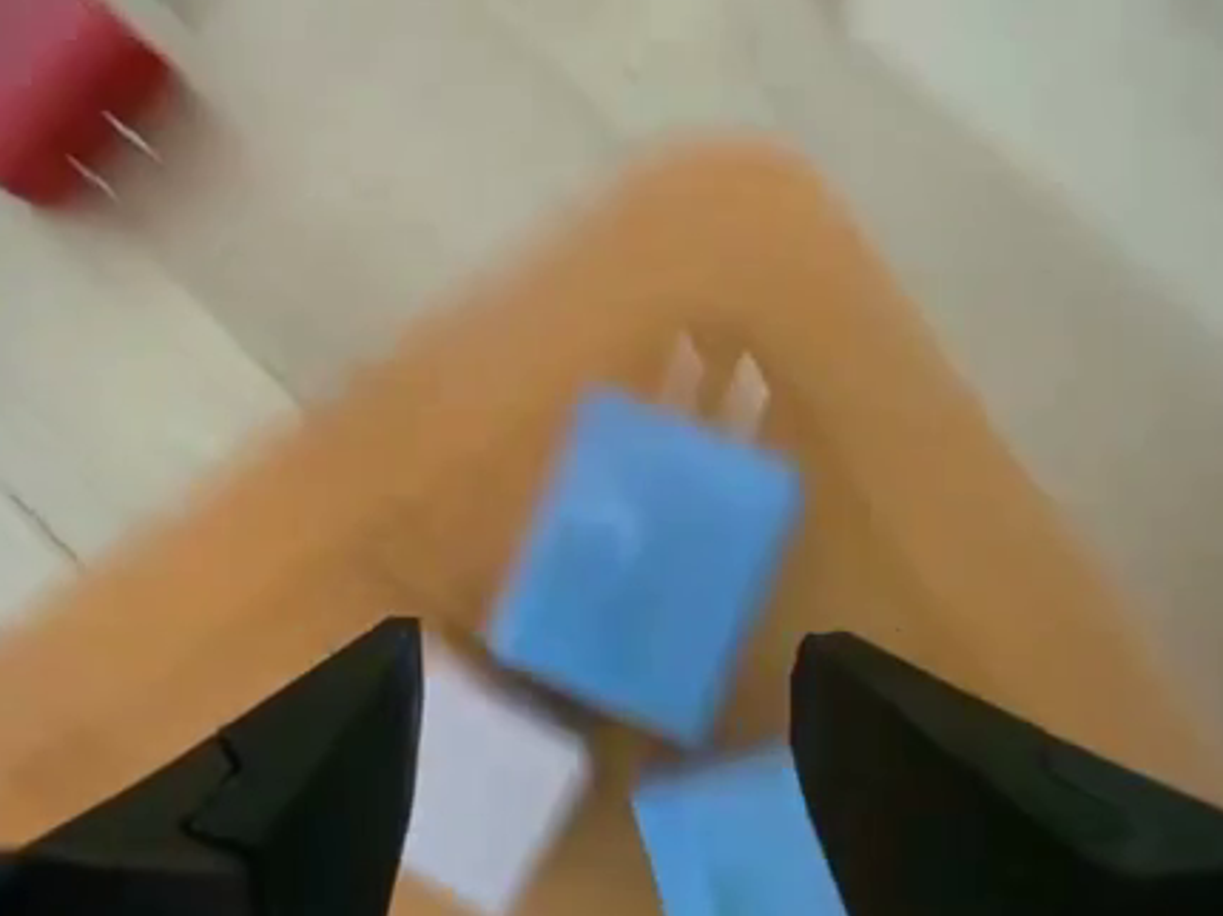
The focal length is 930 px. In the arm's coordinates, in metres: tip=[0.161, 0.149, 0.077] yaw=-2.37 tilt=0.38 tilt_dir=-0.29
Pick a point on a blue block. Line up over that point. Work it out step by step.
Blue block: at (666, 510)
Going straight down, the gripper lands at: (650, 591)
Offset right in the picture: about 0.003 m
Offset up in the picture: about 0.015 m
Picture right, in the arm's axes = (cos(yaw), sin(yaw)) = (cos(-2.37), sin(-2.37)) = (-0.717, -0.697)
Picture up, in the arm's axes = (-sin(yaw), cos(yaw)) = (0.697, -0.717)
Move = offset right * picture right + offset up * picture up = 0.003 * (-0.717, -0.697) + 0.015 * (0.697, -0.717) = (0.008, -0.013) m
Goal = tip + move = (0.161, 0.149) + (0.008, -0.013) = (0.169, 0.136) m
Distance to move = sqrt(0.008^2 + (-0.013)^2) = 0.015 m
Lined up before the move (within 0.02 m)? 0.015 < 0.02, so yes
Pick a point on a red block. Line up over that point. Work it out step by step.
Red block: at (24, 66)
Going straight down, the gripper lands at: (650, 591)
Offset right in the picture: about -0.133 m
Offset up in the picture: about 0.108 m
Picture right, in the arm's axes = (cos(yaw), sin(yaw)) = (cos(-2.37), sin(-2.37)) = (-0.717, -0.697)
Picture up, in the arm's axes = (-sin(yaw), cos(yaw)) = (0.697, -0.717)
Move = offset right * picture right + offset up * picture up = -0.133 * (-0.717, -0.697) + 0.108 * (0.697, -0.717) = (0.171, 0.015) m
Goal = tip + move = (0.161, 0.149) + (0.171, 0.015) = (0.332, 0.164) m
Distance to move = sqrt(0.171^2 + 0.015^2) = 0.172 m
Lined up before the move (within 0.02 m)? 0.172 >= 0.02, so no
